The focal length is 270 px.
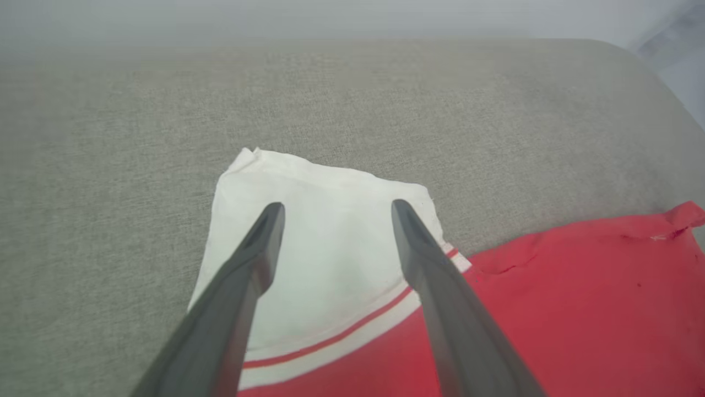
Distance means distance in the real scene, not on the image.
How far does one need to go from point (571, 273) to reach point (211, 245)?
0.262m

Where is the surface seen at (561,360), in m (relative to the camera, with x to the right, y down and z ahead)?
(0.143, 0.118, 0.177)

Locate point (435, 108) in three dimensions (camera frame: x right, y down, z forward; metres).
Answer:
(0.078, -0.074, 0.252)

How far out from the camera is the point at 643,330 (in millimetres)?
200

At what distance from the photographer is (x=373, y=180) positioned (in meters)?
0.201

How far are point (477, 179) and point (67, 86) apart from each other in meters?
0.331

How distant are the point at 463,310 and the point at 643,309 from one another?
0.265 meters

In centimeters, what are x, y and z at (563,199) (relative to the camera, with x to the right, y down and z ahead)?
(18.7, 1.1, 23.4)

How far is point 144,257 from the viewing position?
0.502 ft

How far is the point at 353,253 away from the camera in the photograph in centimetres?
17.6

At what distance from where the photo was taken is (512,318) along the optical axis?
181mm

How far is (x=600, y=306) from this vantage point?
7.85 inches

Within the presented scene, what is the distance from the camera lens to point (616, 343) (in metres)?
0.191

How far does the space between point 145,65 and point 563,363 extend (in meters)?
0.387

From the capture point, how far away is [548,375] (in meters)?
0.170

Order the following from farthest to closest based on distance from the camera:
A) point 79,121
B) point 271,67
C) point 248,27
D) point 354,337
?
point 248,27 → point 271,67 → point 79,121 → point 354,337

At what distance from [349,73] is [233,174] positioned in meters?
0.145

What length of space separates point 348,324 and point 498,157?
0.189m

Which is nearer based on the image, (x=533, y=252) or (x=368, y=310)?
(x=368, y=310)

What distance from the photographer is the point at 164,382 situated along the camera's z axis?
0.048 metres

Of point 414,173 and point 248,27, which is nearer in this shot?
point 414,173

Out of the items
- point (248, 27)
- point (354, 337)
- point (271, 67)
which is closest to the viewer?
point (354, 337)

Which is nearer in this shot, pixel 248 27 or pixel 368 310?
pixel 368 310
